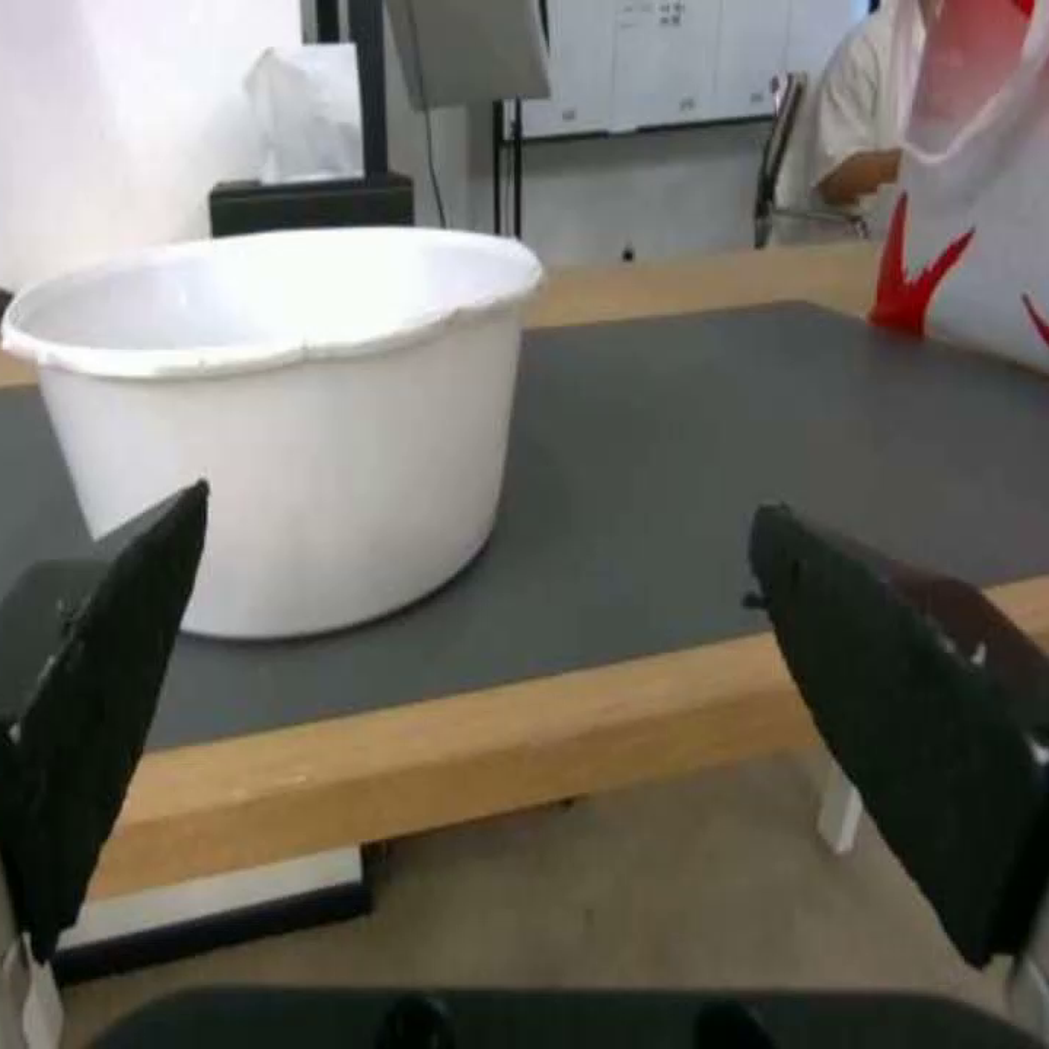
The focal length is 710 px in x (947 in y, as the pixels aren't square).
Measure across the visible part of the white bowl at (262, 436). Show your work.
Actual size ≈ 17.8 cm
Edge pixels: (66, 461), (511, 406)
Apparent size = sqrt((511 - 66)^2 + (461 - 406)^2) = 448 px
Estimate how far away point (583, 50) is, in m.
2.806
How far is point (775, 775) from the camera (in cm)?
140.3
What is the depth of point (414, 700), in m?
0.262
